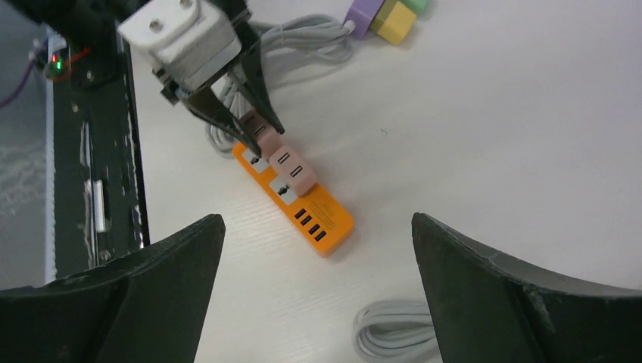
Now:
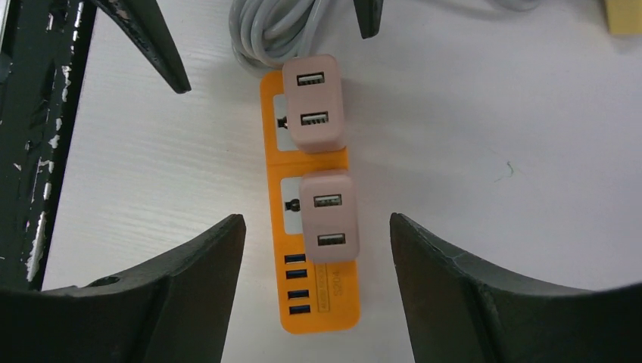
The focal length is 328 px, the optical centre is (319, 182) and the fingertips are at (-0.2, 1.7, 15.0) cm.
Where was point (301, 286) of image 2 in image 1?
[312, 224]
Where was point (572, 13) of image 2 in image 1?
[371, 48]
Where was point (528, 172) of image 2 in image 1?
[398, 129]
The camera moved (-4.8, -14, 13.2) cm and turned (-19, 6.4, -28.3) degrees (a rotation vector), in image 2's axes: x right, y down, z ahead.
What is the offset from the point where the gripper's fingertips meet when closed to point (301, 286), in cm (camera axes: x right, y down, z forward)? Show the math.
In image 1: (312, 224)
Lens distortion: small
Without the rotation = (312, 224) rotated by (19, -6.4, 28.3) degrees = (283, 100)
Parallax in y = 100 − 286 = -186 px
Pixels from centre = 100 − 182 = -82 px
Depth = (focal length × move down − pixels from centre × move ahead) ÷ parallax = (328 × (-14) − (-82) × 13.2) ÷ (-186) = (-4592 − (-1082.4)) ÷ (-186) = -3509.6 ÷ (-186) = 18.9 cm
Right of the camera = (x − centre x) × depth ÷ focal length = (301 − 319) × 18.9 ÷ 328 = -1.0 cm
Down from the camera = (y − centre y) × depth ÷ focal length = (286 − 182) × 18.9 ÷ 328 = 6.0 cm
From the fingertips = (right, down, depth) − fingertips = (-1.0, 6.0, 18.9) − (-0.2, 1.7, 15.0) = (-0.8, 4.3, 3.9) cm
Is that point where the fingertips would close? no
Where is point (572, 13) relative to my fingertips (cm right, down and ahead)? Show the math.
In image 1: (371, 48)
Lens distortion: small
Without the rotation = (371, 48) rotated by (19, -6.4, 28.3) degrees = (438, -51)
Parallax in x = 438 − 572 = -134 px
Pixels from centre = 438 − 319 = 119 px
Depth = (focal length × move right − pixels from centre × move ahead) ÷ parallax = (328 × (-4.8) − 119 × 13.2) ÷ (-134) = (-1574.4 − 1570.8) ÷ (-134) = -3145.2 ÷ (-134) = 23.5 cm
Right of the camera ≈ 18.4 cm
Down from the camera ≈ -12.3 cm
From the fingertips = (right, down, depth) − fingertips = (18.4, -12.3, 23.5) − (-0.2, 1.7, 15.0) = (18.6, -14.0, 8.5) cm
Is that point where the fingertips would close? no
